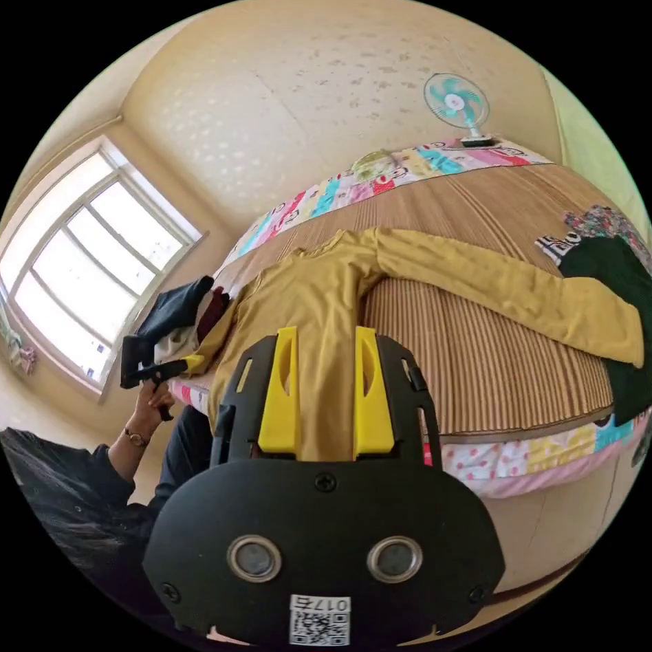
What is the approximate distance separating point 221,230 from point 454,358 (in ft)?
6.977

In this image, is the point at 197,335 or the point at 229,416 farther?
the point at 197,335

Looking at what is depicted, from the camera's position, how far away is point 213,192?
4.384 feet

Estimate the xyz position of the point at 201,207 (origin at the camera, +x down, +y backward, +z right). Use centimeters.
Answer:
(-116.4, -143.3, -119.4)

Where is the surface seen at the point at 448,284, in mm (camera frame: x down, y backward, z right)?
(-67, -265, 194)

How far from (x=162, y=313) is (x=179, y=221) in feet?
4.887

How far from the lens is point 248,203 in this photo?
144.6 cm

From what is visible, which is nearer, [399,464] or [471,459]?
[399,464]

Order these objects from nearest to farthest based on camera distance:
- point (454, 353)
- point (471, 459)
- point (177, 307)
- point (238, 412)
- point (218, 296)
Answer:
point (238, 412) → point (471, 459) → point (454, 353) → point (177, 307) → point (218, 296)

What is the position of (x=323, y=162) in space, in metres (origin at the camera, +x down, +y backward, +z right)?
(-1.163, -1.088, -0.013)

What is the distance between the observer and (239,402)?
0.070 meters

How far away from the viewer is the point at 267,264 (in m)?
0.717

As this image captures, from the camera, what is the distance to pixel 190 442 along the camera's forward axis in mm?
394

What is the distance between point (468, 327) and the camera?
0.714 feet

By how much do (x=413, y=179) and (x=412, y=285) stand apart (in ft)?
1.987

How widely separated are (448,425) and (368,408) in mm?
168

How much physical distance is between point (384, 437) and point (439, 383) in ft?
0.595

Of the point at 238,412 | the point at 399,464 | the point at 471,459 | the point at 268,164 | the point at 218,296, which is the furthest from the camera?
the point at 268,164

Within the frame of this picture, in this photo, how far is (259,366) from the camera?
8.7 centimetres

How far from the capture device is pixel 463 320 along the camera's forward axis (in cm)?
22.7

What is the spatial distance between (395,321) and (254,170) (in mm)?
1660

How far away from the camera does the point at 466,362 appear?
7.68 inches

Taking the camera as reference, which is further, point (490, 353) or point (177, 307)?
point (177, 307)
